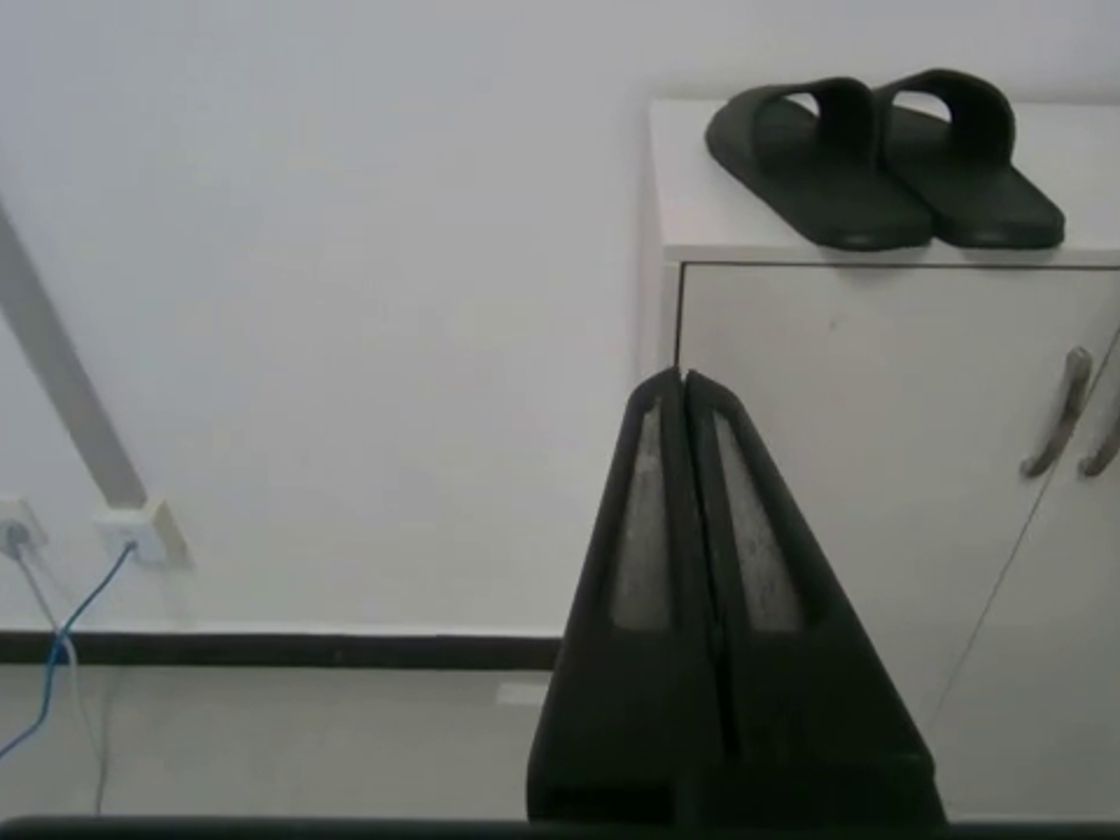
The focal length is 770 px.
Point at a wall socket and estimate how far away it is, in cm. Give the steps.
Pixel: (143, 526)
Opposite edges: (106, 547), (178, 530)
Apparent size = √((178 − 106)² + (547 − 530)²) = 74 px
Physical size ≈ 7.9 cm
Depth = focal length × physical size ÷ apparent size = 770 × 7.9 ÷ 74 = 82.2 cm
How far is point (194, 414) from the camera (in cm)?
71.5
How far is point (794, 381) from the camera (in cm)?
38.9
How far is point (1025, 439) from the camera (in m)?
0.421
